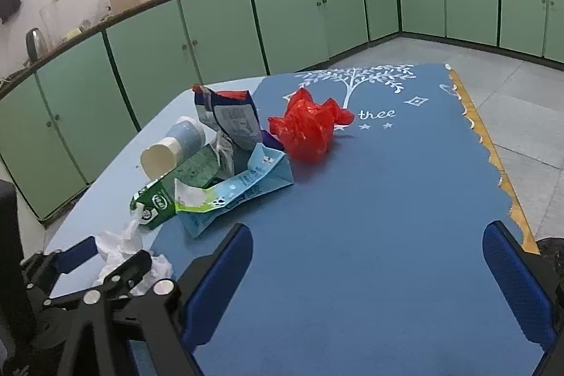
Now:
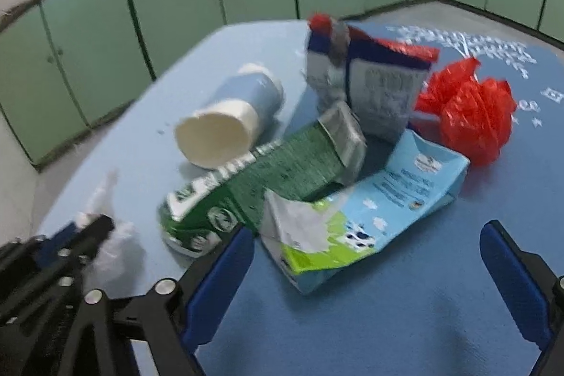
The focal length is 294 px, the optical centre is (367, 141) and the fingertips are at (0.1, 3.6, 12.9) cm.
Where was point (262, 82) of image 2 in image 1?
[186, 126]
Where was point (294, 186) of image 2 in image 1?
[196, 181]
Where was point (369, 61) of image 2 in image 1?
[220, 104]
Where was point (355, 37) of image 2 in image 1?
[209, 93]
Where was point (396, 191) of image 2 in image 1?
[248, 178]
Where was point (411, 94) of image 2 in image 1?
[248, 119]
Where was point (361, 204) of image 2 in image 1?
[228, 187]
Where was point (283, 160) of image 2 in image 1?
[190, 167]
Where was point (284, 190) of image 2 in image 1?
[192, 183]
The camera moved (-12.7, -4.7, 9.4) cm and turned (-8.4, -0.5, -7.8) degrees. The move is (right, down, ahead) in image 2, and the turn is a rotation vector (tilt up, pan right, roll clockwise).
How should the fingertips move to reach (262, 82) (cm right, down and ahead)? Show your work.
In image 1: (186, 126)
Lens distortion: too large to triangulate
Depth by eye ≈ 19.6 cm
Right of the camera ≈ -7.5 cm
Down from the camera ≈ -4.2 cm
From the fingertips = (right, down, depth) - fingertips = (-7.5, -4.2, 19.6) - (0.1, 3.6, 12.9) = (-7.6, -7.8, 6.7) cm
Would the fingertips close on that exact spot? no
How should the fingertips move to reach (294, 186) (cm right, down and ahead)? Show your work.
In image 1: (196, 181)
Lens distortion: too large to triangulate
Depth by eye ≈ 16.4 cm
Right of the camera ≈ -4.2 cm
Down from the camera ≈ 2.6 cm
From the fingertips = (right, down, depth) - fingertips = (-4.2, 2.6, 16.4) - (0.1, 3.6, 12.9) = (-4.3, -1.0, 3.5) cm
Would the fingertips close on that exact spot? no
